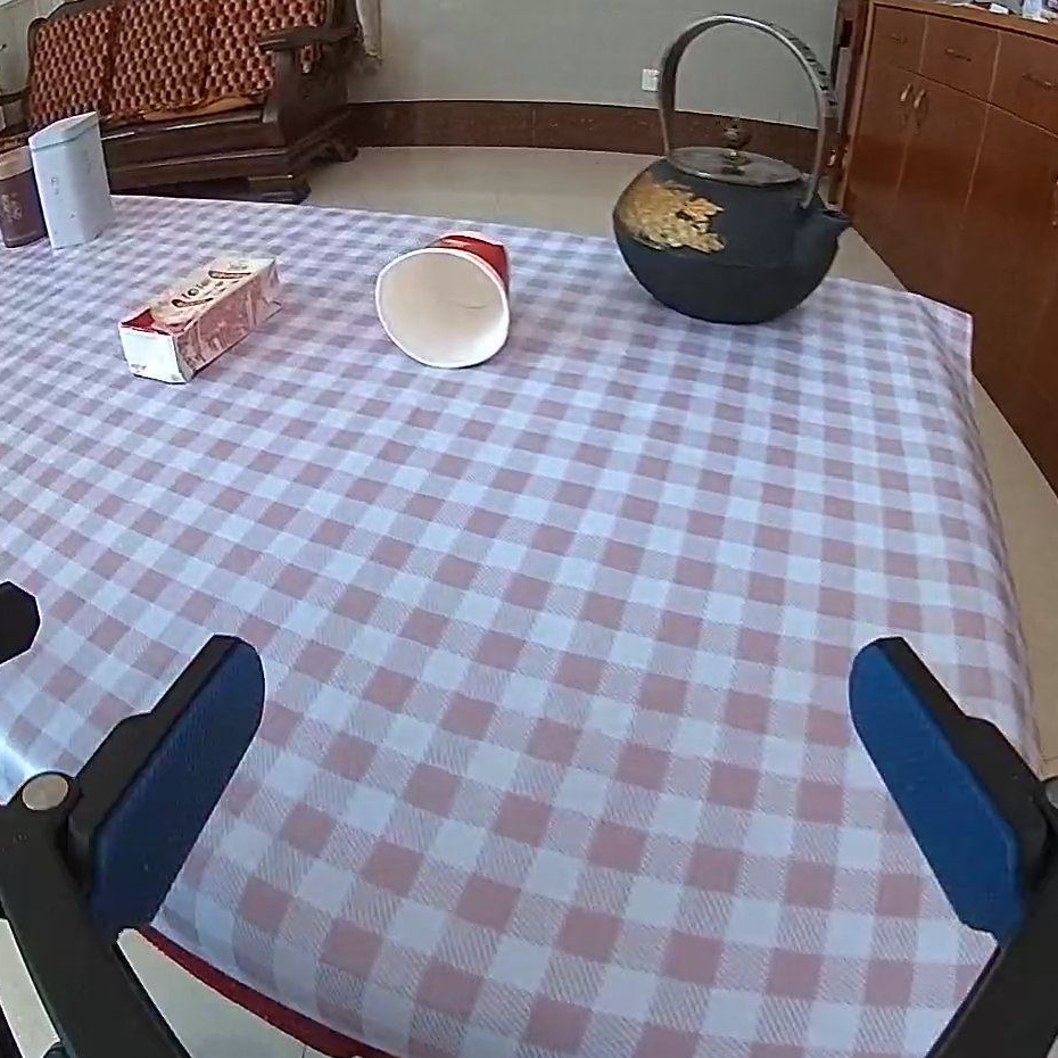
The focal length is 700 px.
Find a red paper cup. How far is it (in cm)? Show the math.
Pixel: (447, 306)
Endpoints: (374, 304), (508, 298)
Size in pixels = √((508 - 374)² + (304 - 298)²) = 134 px
Real size ≈ 7.4 cm
Depth = focal length × real size / size in pixels = 700 × 7.4 / 134 = 38.7 cm
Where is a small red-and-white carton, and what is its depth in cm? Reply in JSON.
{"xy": [199, 317], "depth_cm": 37.1}
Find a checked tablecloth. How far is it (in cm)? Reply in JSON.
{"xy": [550, 543], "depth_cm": 27.8}
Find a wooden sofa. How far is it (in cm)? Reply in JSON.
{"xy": [197, 76], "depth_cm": 215.7}
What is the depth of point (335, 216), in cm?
59.8
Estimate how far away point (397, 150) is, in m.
2.54
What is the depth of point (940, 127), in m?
1.38
